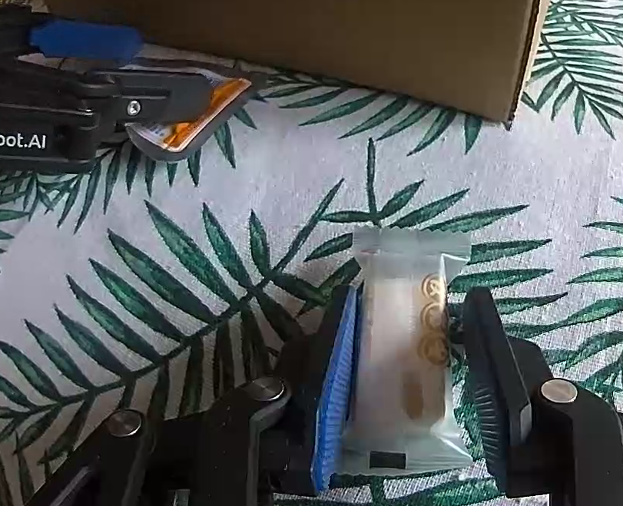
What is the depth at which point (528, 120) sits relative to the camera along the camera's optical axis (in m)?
0.165

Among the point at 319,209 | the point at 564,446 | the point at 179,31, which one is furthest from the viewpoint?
the point at 179,31

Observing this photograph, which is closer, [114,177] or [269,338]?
[269,338]

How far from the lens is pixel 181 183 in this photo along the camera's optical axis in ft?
0.562

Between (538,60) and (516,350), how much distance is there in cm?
15.7

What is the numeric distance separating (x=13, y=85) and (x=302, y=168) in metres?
0.103

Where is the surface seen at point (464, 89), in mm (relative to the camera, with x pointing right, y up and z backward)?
(56, 60, -161)

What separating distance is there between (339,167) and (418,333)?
7.5 cm

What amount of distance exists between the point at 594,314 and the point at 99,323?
5.98 inches

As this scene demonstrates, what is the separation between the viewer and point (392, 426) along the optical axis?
3.95 inches

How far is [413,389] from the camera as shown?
104 mm

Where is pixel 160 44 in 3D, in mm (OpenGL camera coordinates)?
(-86, 107, -230)

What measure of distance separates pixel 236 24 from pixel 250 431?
174 millimetres

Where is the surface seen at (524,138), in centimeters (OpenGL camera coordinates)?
(7.9, 4.2, -16.0)

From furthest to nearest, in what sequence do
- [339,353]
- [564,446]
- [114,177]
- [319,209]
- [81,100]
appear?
[114,177] → [319,209] → [81,100] → [339,353] → [564,446]

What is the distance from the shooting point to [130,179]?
0.176 m

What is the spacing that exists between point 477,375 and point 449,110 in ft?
0.389

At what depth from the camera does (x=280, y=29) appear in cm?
18.1

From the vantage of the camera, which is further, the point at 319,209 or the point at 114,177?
the point at 114,177

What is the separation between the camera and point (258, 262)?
0.148 meters

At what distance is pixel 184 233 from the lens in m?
0.158

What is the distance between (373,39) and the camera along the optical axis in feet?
0.532

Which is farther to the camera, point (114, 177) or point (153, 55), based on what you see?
point (153, 55)
